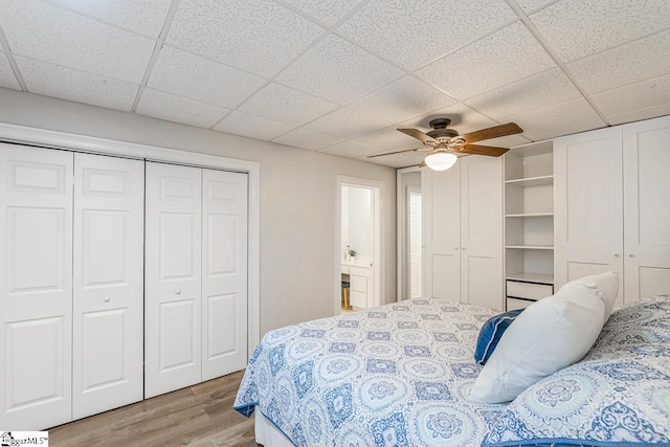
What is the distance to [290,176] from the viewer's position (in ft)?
12.1

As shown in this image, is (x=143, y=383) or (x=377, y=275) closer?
(x=143, y=383)

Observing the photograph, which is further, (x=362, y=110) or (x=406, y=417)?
(x=362, y=110)

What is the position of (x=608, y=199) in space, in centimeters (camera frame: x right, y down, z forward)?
(251, -22, 292)

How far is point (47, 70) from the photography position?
77.0 inches

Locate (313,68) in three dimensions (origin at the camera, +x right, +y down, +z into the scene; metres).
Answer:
(-0.13, -0.94, 1.93)

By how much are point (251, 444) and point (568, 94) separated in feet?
10.7

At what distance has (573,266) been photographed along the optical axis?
3115 mm

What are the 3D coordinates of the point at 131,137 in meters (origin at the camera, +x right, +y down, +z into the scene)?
(-1.71, -0.72, 2.67)

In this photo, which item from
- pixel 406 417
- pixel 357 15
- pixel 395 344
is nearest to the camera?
pixel 406 417

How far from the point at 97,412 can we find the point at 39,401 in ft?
1.31

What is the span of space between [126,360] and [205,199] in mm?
1528

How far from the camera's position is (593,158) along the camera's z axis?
3.02 meters

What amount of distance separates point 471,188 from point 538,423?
3361mm

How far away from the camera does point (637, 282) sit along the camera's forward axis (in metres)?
2.77

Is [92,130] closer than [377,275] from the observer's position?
Yes

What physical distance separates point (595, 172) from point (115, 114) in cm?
428

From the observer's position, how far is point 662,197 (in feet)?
8.73

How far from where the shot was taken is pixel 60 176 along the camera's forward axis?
239 centimetres

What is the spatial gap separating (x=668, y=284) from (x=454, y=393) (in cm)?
259

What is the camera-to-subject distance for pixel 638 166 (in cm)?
278

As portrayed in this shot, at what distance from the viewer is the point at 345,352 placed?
1788 millimetres

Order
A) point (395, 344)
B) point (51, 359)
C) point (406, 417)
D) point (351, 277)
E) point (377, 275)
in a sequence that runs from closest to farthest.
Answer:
point (406, 417) → point (395, 344) → point (51, 359) → point (377, 275) → point (351, 277)
